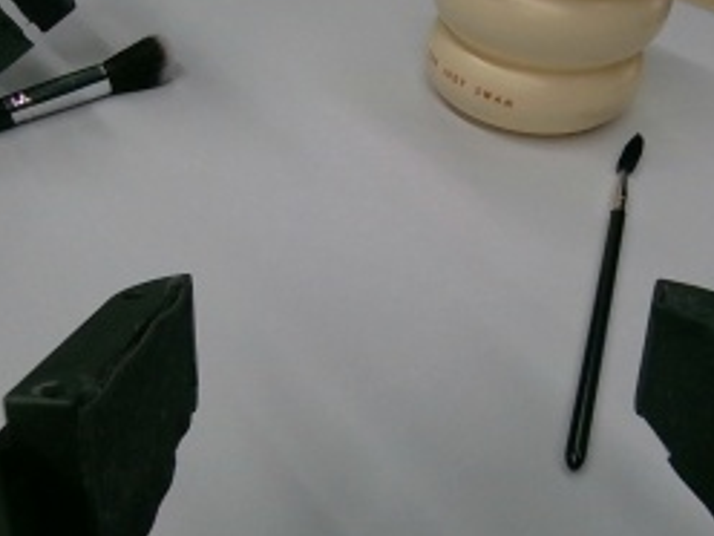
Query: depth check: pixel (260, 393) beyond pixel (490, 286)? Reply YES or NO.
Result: NO.
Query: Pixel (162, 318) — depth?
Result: 8.3 cm.
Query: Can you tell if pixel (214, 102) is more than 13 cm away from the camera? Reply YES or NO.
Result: YES.
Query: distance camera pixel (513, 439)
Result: 18.0 cm.
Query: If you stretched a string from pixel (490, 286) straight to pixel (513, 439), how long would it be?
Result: 5.9 cm.
